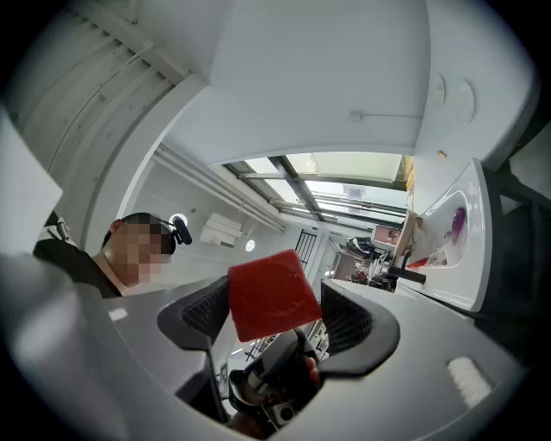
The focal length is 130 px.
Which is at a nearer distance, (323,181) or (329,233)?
(323,181)

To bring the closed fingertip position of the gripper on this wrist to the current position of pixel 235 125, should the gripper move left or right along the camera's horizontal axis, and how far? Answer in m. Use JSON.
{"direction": "left", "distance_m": 0.495}

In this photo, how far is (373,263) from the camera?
3162 millimetres

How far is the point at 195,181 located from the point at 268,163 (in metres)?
1.987

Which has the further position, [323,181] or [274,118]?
[323,181]

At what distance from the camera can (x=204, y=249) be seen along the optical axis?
4777 millimetres

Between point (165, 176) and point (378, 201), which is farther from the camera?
point (165, 176)

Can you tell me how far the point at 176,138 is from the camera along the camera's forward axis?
6.963 ft

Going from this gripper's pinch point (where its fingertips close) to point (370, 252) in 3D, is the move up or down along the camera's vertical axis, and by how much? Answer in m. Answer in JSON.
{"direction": "down", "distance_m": 1.062}

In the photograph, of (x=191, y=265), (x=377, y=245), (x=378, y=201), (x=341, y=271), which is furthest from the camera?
(x=341, y=271)

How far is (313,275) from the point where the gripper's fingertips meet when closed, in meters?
5.761

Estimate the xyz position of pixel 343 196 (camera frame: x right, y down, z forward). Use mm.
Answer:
(1488, -426, 2632)

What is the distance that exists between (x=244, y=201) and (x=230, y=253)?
2770mm

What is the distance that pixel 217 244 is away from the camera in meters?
4.456

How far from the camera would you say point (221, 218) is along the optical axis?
4.560 m

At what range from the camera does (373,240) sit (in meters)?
3.017

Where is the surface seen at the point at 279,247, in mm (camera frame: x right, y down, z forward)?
(195, 1602, 6559)

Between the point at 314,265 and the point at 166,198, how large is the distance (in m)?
6.033

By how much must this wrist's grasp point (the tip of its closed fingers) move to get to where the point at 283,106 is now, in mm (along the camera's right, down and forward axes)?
(80, -1046, 864)

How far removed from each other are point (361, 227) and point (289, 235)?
11.213ft

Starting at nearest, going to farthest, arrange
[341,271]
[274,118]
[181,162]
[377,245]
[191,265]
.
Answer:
[274,118], [181,162], [377,245], [191,265], [341,271]

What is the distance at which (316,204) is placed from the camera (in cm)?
367.2

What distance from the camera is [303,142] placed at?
1325 mm

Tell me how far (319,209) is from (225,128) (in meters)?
3.249

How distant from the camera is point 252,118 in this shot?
1.225 m

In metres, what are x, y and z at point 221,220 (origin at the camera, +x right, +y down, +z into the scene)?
(-1.972, 0.135, 4.568)

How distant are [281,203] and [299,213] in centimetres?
86.5
